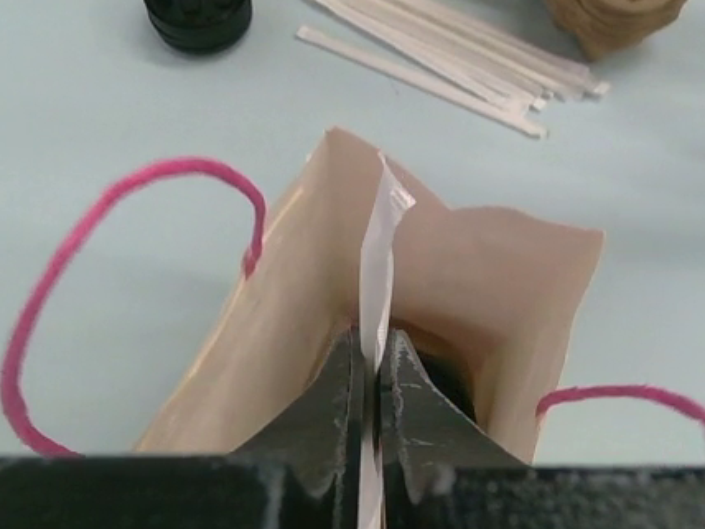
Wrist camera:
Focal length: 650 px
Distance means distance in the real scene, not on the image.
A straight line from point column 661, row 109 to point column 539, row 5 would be 0.152m long.
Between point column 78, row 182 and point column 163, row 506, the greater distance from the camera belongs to point column 78, row 182.
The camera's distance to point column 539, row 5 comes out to 0.599m.
